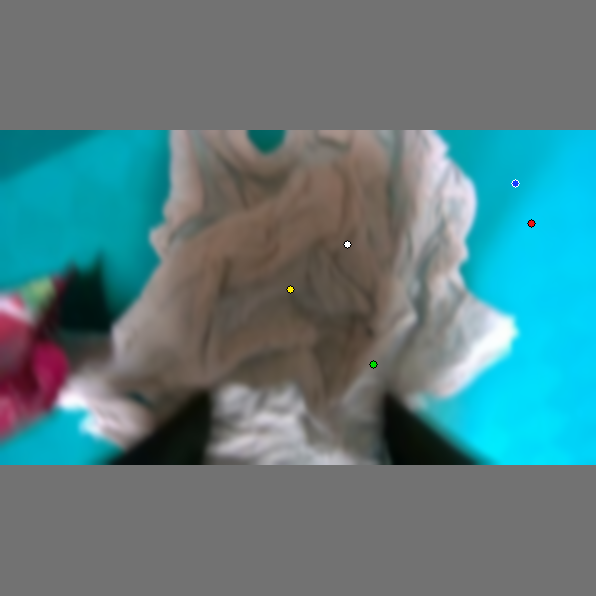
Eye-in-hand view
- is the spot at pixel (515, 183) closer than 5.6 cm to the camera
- Nope
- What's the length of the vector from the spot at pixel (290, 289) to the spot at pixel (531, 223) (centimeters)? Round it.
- 7 cm
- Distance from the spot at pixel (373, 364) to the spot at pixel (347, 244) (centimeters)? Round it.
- 3 cm
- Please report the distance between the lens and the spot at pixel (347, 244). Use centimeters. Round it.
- 8 cm
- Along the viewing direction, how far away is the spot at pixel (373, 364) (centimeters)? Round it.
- 8 cm
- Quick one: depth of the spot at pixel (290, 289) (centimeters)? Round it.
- 8 cm
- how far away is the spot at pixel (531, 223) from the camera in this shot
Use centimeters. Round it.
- 8 cm
